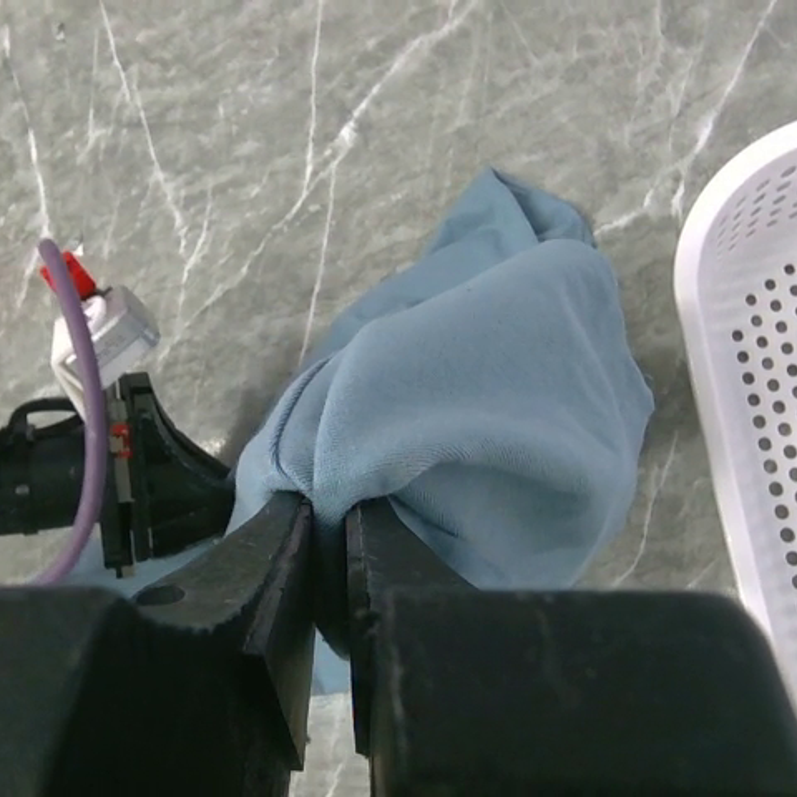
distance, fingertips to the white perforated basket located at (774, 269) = 12.5 inches
